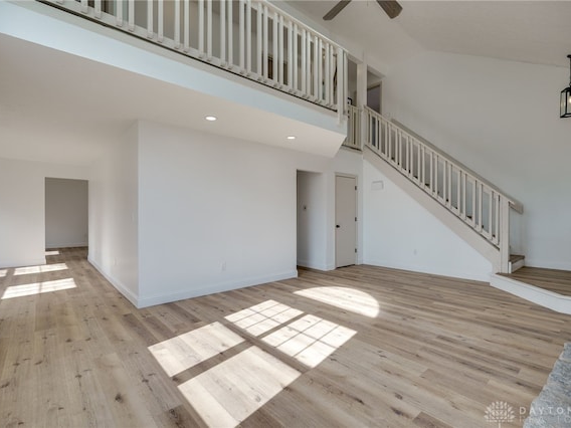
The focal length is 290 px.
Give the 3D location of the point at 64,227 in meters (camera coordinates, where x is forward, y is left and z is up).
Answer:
(9.45, 7.50, -0.46)

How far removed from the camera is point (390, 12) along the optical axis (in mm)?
3897

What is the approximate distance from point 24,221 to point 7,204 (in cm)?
46

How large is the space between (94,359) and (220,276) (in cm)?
210

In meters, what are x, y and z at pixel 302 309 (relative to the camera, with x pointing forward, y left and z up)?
(3.58, -0.20, -1.19)

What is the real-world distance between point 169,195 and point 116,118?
1132mm

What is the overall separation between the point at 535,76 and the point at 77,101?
290 inches

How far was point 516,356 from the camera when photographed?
250cm

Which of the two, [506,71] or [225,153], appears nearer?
[225,153]

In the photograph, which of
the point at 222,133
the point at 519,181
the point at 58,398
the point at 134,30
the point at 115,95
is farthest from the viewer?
the point at 519,181

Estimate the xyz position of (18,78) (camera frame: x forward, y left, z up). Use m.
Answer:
(2.45, 2.37, 1.20)

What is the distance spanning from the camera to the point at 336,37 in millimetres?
6393

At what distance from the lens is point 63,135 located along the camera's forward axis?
424 cm

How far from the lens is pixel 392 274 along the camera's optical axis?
5.60m

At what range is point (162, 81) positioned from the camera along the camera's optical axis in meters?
2.55

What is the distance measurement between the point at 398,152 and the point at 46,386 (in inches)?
272

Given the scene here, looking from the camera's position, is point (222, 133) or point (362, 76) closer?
point (222, 133)

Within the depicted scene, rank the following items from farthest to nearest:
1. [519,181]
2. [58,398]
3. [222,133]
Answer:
1. [519,181]
2. [222,133]
3. [58,398]

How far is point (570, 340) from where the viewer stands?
9.25ft

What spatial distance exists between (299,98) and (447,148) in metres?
4.48

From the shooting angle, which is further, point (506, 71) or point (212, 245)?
point (506, 71)

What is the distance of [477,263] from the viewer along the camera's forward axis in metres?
5.12

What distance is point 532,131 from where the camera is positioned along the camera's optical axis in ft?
18.2
